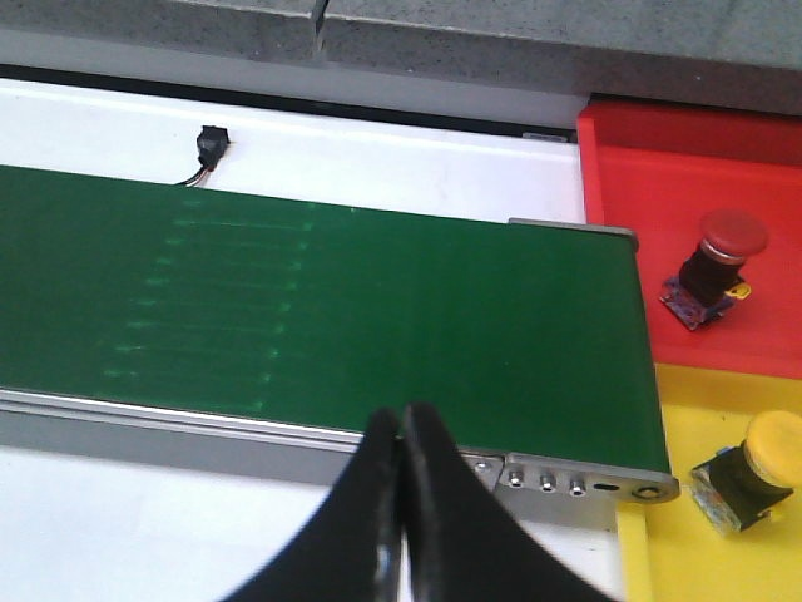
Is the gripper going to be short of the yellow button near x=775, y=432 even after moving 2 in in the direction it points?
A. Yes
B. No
A.
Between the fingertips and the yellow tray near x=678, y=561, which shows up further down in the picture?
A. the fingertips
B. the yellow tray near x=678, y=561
B.
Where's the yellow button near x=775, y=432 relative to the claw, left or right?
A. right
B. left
A.
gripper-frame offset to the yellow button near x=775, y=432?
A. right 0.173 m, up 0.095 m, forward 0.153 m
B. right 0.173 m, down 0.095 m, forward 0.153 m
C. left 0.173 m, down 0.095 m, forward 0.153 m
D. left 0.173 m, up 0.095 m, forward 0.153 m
B.
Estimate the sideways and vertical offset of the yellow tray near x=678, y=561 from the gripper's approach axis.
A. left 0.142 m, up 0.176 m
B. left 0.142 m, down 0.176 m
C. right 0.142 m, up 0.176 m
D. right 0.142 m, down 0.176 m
D.
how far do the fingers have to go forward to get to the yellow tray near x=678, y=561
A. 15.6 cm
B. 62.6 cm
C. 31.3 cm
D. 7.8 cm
A.
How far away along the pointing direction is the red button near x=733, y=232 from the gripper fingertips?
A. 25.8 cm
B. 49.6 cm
A.
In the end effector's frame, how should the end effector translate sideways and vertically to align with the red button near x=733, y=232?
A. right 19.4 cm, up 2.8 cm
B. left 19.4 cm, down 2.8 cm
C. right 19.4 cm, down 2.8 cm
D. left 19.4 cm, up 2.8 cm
C.
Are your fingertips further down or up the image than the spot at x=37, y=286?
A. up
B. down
B.
